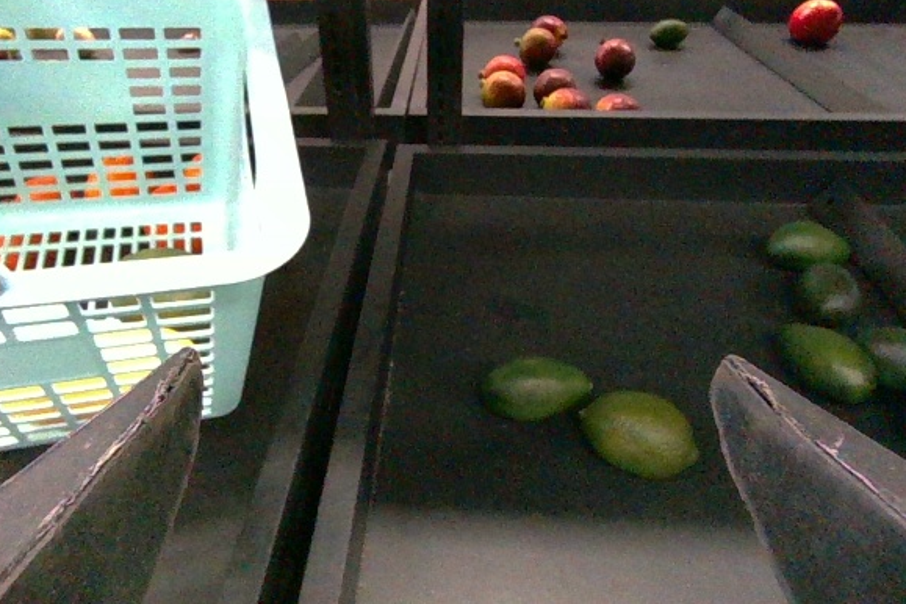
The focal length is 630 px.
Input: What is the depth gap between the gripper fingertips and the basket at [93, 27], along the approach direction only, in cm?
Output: 36.8 cm.
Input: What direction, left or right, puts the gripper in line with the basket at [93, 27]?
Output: Left.
